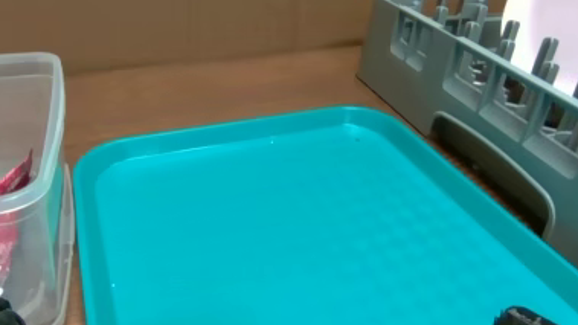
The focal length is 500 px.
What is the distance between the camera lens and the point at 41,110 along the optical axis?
0.36 meters

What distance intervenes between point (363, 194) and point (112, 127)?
0.824 ft

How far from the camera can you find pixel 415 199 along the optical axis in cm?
41.1

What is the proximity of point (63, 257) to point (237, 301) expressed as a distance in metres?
0.11

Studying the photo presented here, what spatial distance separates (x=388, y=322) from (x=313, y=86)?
0.34m

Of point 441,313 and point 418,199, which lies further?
point 418,199

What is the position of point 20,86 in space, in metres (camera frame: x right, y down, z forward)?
(-0.197, -0.056, 0.349)

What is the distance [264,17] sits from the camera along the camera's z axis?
24.51 inches

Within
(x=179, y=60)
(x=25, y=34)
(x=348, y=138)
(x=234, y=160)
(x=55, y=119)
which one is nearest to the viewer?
(x=55, y=119)

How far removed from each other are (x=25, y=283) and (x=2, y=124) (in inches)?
6.59

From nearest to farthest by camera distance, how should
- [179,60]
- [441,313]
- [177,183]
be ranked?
1. [441,313]
2. [177,183]
3. [179,60]

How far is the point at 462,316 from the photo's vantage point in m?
0.32

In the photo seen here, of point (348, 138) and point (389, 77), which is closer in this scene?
point (348, 138)

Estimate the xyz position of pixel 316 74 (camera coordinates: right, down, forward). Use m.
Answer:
(0.033, -0.109, 0.613)

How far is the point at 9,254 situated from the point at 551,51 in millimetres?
465

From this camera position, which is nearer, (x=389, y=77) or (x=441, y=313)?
(x=441, y=313)

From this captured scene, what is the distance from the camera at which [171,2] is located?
0.57m

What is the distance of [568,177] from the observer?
1.193 feet

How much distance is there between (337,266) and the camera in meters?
0.34

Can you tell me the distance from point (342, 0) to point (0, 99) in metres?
0.45

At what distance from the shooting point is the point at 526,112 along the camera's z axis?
0.41m

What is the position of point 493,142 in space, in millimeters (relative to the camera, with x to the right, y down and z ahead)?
(170, -17, 425)

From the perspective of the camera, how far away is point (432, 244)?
1.204 feet
